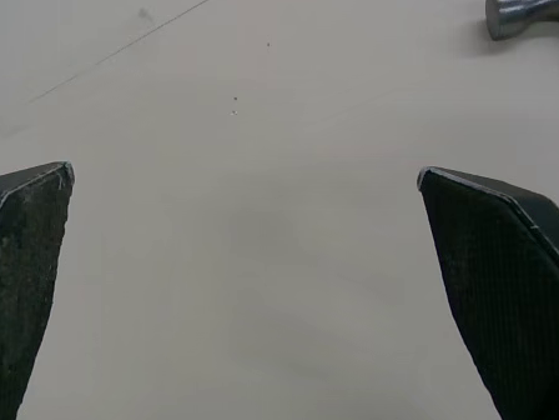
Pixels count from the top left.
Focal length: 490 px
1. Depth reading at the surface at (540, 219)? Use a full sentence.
The photo places the surface at (540, 219) at a depth of 7.2 centimeters.
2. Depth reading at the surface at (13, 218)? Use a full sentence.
The photo places the surface at (13, 218) at a depth of 6.8 centimeters.
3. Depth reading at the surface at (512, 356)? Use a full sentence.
The photo places the surface at (512, 356) at a depth of 7.4 centimeters.
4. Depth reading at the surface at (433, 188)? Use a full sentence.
The photo places the surface at (433, 188) at a depth of 10.0 centimeters.
